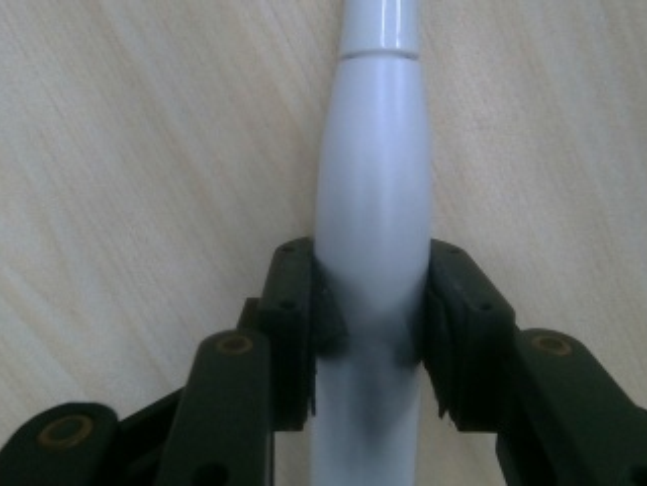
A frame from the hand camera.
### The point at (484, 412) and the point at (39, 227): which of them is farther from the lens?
The point at (39, 227).

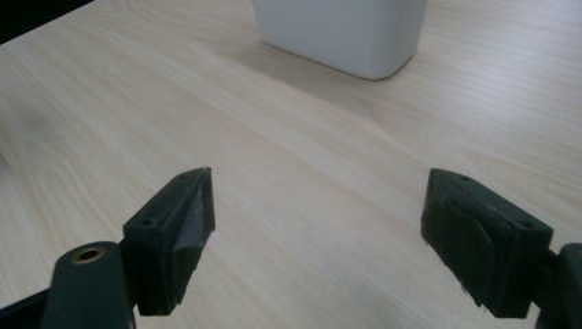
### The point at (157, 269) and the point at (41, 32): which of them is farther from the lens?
The point at (41, 32).

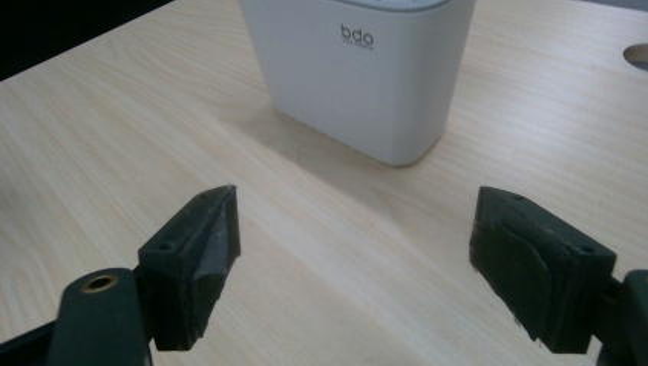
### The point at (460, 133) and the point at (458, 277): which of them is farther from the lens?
The point at (460, 133).

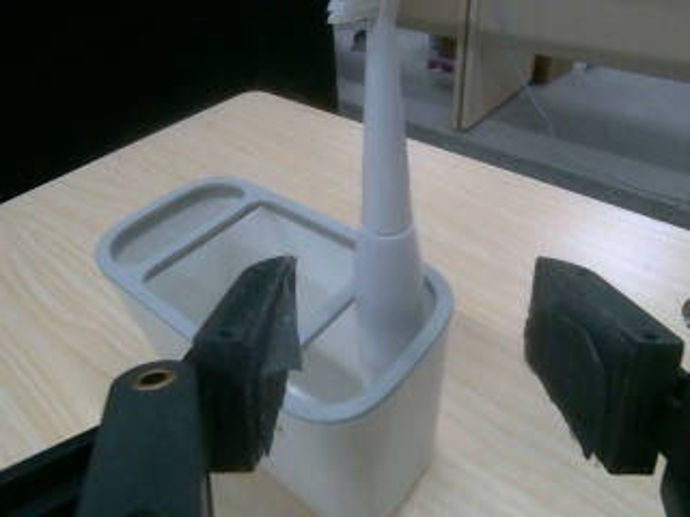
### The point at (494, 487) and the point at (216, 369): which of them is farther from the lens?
The point at (494, 487).

